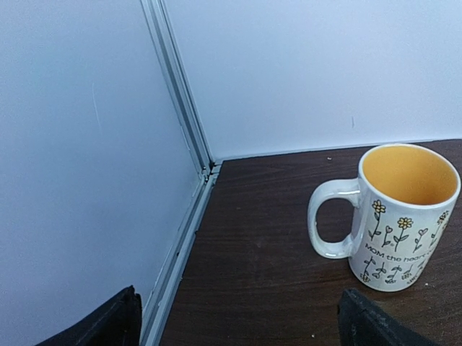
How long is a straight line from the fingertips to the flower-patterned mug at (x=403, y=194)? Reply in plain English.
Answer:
Something like 19.8 centimetres.
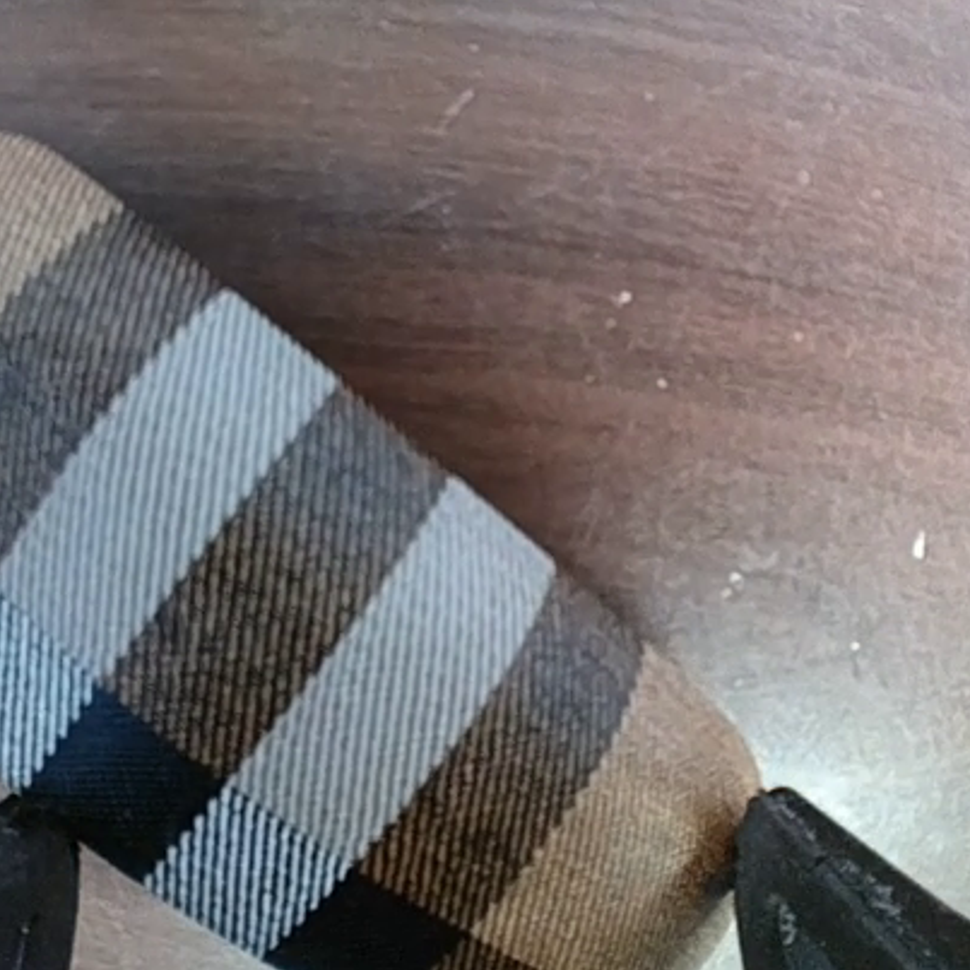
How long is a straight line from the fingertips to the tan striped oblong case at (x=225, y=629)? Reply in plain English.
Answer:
Something like 3.9 centimetres.
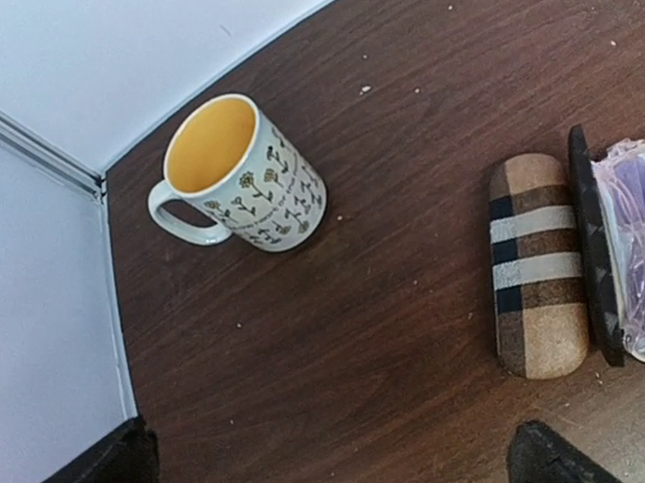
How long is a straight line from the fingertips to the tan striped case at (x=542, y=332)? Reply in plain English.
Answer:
Something like 19.2 centimetres.
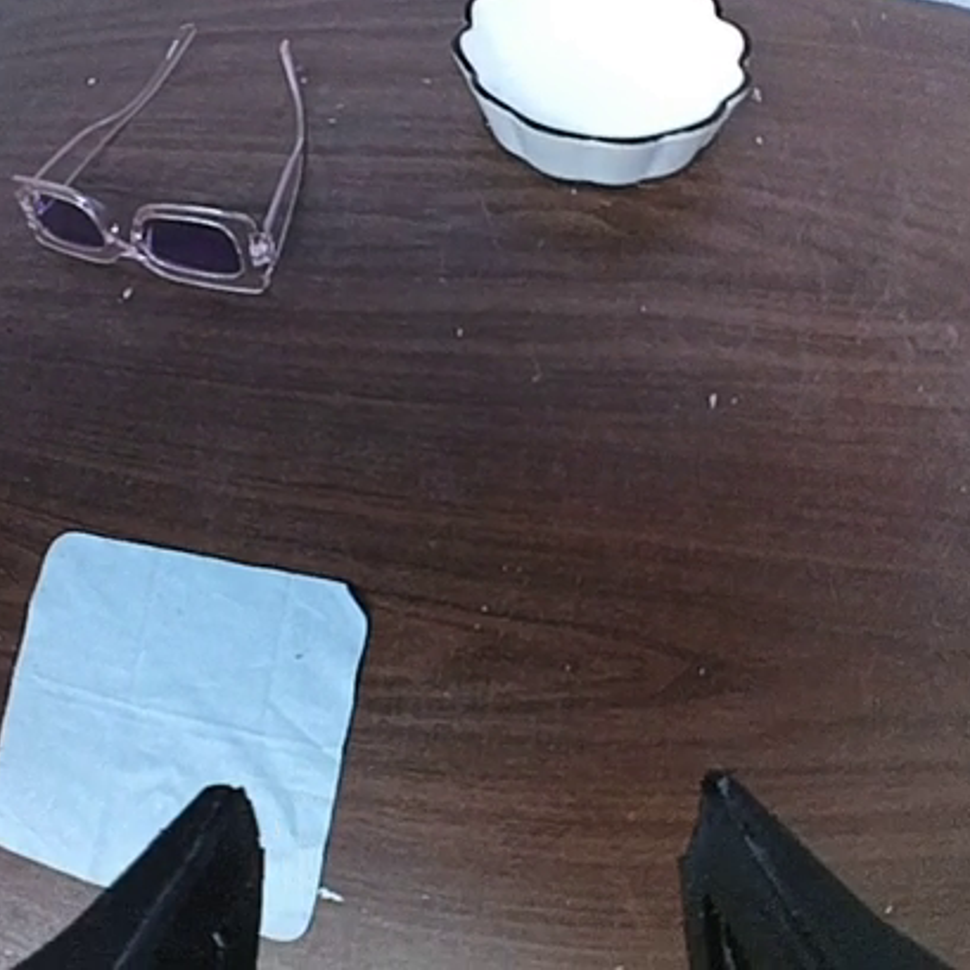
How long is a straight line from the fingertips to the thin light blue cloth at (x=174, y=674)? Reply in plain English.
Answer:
Something like 21.8 centimetres.
